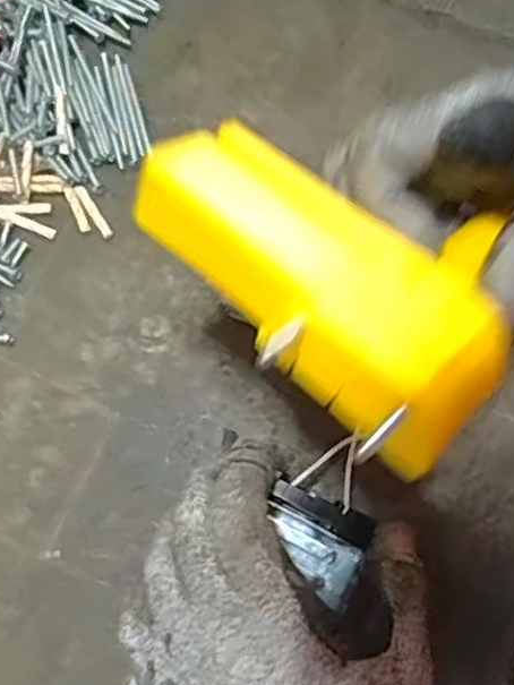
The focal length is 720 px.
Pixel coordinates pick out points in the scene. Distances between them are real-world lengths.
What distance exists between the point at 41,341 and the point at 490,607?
23.4 cm

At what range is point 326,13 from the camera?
0.385 metres

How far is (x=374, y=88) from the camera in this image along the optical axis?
14.83 inches

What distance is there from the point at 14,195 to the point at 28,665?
212 mm

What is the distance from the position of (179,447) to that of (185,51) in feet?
0.700

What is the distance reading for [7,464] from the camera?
1.076ft

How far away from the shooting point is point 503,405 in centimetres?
33.0

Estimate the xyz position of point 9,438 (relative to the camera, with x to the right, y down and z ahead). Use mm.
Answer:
(-110, 42, 331)

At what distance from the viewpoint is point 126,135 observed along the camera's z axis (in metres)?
0.368

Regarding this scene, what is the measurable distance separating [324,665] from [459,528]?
108 mm

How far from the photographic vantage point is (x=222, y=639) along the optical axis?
0.807 feet

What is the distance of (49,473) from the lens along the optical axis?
32.7 centimetres

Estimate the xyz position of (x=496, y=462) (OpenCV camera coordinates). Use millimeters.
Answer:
(109, 53, 326)

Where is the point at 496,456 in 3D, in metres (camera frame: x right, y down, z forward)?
(0.109, 0.051, 0.326)

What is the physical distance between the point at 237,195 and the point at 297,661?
149 mm

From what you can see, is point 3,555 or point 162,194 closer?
point 162,194

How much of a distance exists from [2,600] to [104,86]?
25.1 centimetres

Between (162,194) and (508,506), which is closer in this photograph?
(162,194)

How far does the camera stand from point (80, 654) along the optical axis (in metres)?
0.309

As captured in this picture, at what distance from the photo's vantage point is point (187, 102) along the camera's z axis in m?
0.378

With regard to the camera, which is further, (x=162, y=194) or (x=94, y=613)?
(x=94, y=613)
